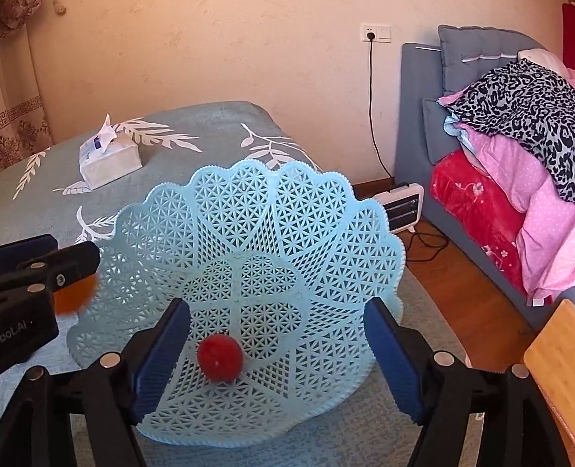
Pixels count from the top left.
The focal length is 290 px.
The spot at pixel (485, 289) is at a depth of 103 centimeters.
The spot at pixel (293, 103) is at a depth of 120 centimeters.
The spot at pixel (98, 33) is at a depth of 73 centimeters.
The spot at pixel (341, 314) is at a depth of 17 centimeters.
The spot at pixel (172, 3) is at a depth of 78 centimeters.
